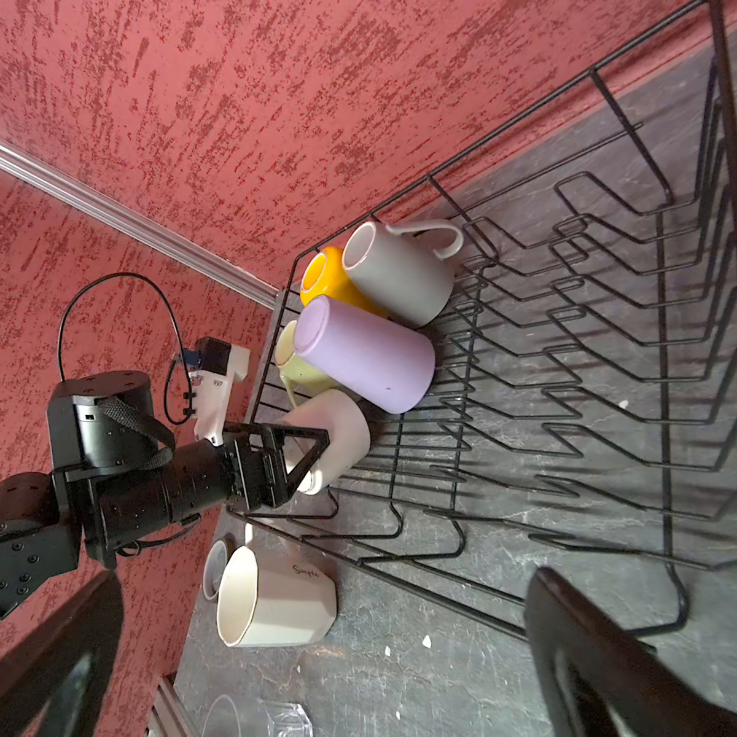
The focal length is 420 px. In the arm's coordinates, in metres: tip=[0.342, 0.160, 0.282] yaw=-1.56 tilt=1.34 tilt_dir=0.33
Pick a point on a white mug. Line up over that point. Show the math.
White mug: pixel (400, 274)
Spot straight below the gripper: (721, 671)
Offset right in the image ≈ -0.074 m
Offset up in the image ≈ 0.304 m
Image right, in the arm's axes = (cos(yaw), sin(yaw)) = (cos(-1.56), sin(-1.56)) = (0.011, -1.000)
Image up, in the arm's axes = (-sin(yaw), cos(yaw)) = (1.000, 0.011)
Move = offset right × image right + offset up × image up = -0.074 × (0.011, -1.000) + 0.304 × (1.000, 0.011) = (0.303, 0.077) m
New position = tip + move = (0.342, 0.160) + (0.303, 0.077) = (0.645, 0.237) m
Distance to move = √(0.303² + 0.077²) = 0.313 m
Lined up before moving (within 0.02 m)? 0.313 ≥ 0.02, so no
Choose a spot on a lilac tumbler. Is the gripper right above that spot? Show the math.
Lilac tumbler: pixel (368, 351)
Spot straight below the gripper: (721, 671)
Offset right in the image ≈ -0.116 m
Offset up in the image ≈ 0.231 m
Image right, in the arm's axes = (cos(yaw), sin(yaw)) = (cos(-1.56), sin(-1.56)) = (0.011, -1.000)
Image up, in the arm's axes = (-sin(yaw), cos(yaw)) = (1.000, 0.011)
Move = offset right × image right + offset up × image up = -0.116 × (0.011, -1.000) + 0.231 × (1.000, 0.011) = (0.230, 0.119) m
New position = tip + move = (0.342, 0.160) + (0.230, 0.119) = (0.572, 0.279) m
Distance to move = √(0.230² + 0.119²) = 0.259 m
Lined up (within 0.02 m)? 0.259 ≥ 0.02, so no
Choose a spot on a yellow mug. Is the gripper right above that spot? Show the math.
Yellow mug: pixel (327, 280)
Spot straight below the gripper: (721, 671)
Offset right in the image ≈ -0.152 m
Offset up in the image ≈ 0.352 m
Image right, in the arm's axes = (cos(yaw), sin(yaw)) = (cos(-1.56), sin(-1.56)) = (0.011, -1.000)
Image up, in the arm's axes = (-sin(yaw), cos(yaw)) = (1.000, 0.011)
Move = offset right × image right + offset up × image up = -0.152 × (0.011, -1.000) + 0.352 × (1.000, 0.011) = (0.350, 0.156) m
New position = tip + move = (0.342, 0.160) + (0.350, 0.156) = (0.692, 0.316) m
Distance to move = √(0.350² + 0.156²) = 0.383 m
Lined up (within 0.02 m)? 0.383 ≥ 0.02, so no
